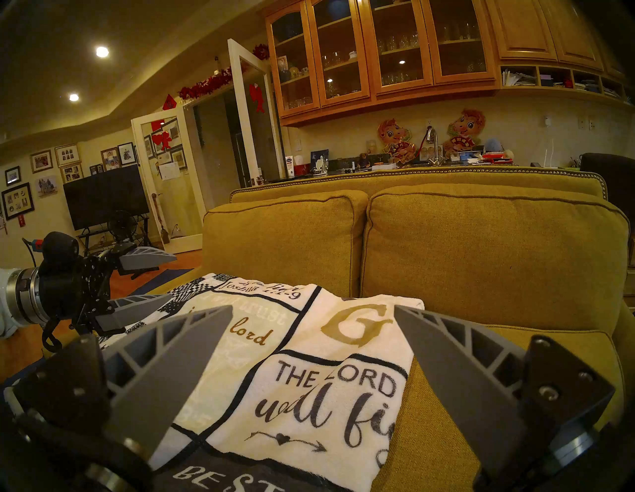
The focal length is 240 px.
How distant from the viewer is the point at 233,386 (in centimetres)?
33.5

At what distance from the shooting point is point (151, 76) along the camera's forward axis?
253.6 centimetres

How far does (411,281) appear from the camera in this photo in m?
0.523

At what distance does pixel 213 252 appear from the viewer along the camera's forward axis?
33.56 inches

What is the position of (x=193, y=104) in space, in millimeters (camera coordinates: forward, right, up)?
(2972, -1590, 1864)

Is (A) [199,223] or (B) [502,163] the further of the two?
(A) [199,223]

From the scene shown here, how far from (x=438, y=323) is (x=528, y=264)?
48.8 centimetres

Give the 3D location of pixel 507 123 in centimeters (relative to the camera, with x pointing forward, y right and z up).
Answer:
(150.6, 142.2, 88.1)

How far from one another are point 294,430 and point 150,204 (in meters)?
4.094

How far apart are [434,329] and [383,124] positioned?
2229 mm

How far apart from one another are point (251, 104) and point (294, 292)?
7.121 feet

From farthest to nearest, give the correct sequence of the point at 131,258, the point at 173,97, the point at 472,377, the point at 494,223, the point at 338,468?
the point at 173,97 → the point at 494,223 → the point at 131,258 → the point at 338,468 → the point at 472,377

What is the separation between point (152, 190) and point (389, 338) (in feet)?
13.077

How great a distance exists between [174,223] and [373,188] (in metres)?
3.675

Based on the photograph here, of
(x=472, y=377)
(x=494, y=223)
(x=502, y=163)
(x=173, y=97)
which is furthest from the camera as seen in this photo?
(x=173, y=97)

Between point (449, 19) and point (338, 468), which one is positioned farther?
point (449, 19)

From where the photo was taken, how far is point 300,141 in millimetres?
2388

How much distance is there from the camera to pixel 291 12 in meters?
1.692

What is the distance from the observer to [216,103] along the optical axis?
3.303 meters

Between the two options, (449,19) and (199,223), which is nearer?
(449,19)

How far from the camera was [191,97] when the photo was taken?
2.865 meters

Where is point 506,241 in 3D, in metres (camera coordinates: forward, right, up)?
(0.433, 0.383, 0.003)

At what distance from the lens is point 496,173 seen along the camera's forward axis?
2.017ft
